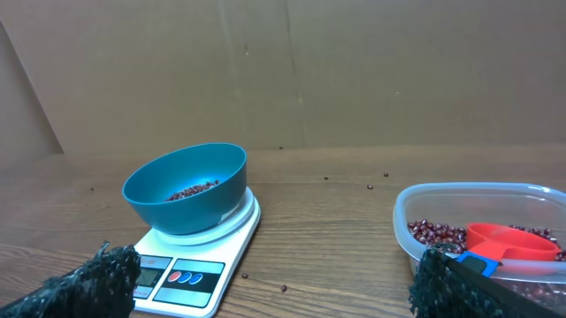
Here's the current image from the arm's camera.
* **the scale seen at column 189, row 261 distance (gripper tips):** 287 mm
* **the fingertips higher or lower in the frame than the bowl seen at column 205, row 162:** Lower
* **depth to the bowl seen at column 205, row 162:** 470 mm
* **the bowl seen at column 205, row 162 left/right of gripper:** Left
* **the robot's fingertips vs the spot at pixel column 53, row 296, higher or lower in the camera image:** Higher
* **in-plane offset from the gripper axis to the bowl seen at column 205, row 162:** Left by 125 mm / down by 132 mm
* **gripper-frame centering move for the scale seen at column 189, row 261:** Left by 111 mm / down by 186 mm
